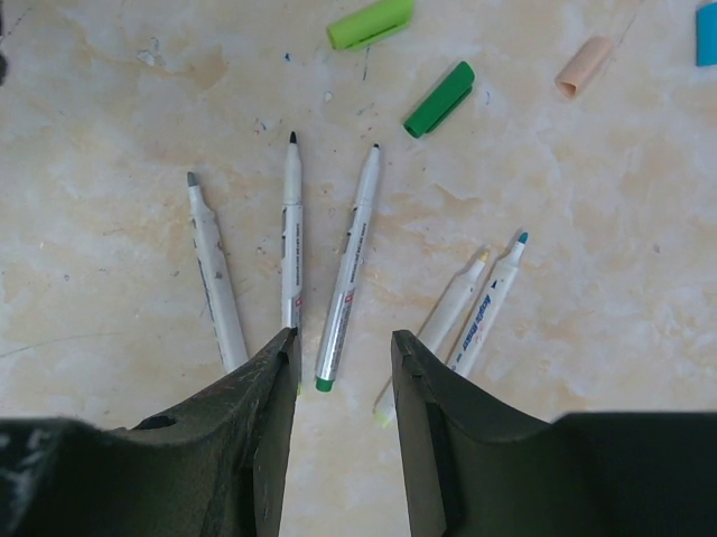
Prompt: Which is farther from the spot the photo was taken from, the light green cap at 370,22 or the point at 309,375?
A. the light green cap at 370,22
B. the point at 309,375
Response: B

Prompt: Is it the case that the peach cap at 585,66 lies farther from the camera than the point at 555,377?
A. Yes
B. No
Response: B

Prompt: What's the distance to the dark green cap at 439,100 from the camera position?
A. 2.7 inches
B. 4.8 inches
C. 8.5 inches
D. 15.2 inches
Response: C

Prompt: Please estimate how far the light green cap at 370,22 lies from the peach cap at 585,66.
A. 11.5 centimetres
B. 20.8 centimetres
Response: A

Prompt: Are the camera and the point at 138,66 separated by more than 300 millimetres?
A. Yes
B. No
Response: B

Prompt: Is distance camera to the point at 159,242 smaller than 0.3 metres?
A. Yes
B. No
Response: A

